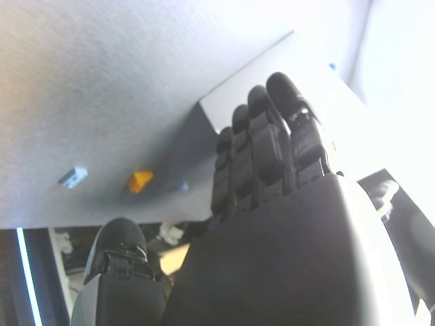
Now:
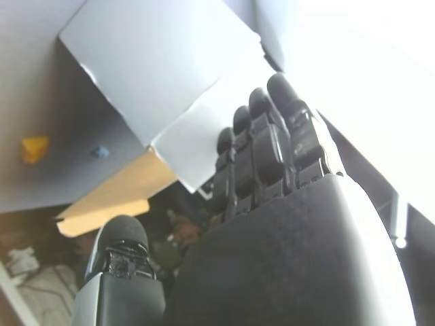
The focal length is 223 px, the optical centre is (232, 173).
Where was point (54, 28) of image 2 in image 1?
[198, 96]
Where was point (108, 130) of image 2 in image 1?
[196, 170]
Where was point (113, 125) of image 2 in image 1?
[203, 165]
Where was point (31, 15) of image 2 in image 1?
[187, 86]
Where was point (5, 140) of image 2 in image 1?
[123, 172]
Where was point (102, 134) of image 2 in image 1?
[191, 172]
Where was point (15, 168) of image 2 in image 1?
[119, 193]
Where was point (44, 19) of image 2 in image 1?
[195, 89]
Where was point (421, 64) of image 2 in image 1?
out of view
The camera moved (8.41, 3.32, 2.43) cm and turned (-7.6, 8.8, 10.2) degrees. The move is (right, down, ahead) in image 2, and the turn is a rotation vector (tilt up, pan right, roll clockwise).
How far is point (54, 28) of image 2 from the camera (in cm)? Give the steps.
In image 1: (198, 96)
Lens distortion: too large to triangulate
Depth ≈ 22.8 cm
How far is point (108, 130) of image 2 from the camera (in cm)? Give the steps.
In image 1: (196, 170)
Lens distortion: small
With the camera's turn undone = (196, 170) rotated by (7.6, -8.8, -10.2) degrees = (157, 150)
Parallax in x = 157 − 108 = 49 px
Pixels from centre = 157 − 232 = -75 px
Depth = (focal length × move right − pixels from centre × move ahead) / parallax = (223 × 8.41 − (-75) × 2.43) / 49 = (1875.43 − (-182.25)) / 49 = 2057.68 / 49 = 42.0 cm
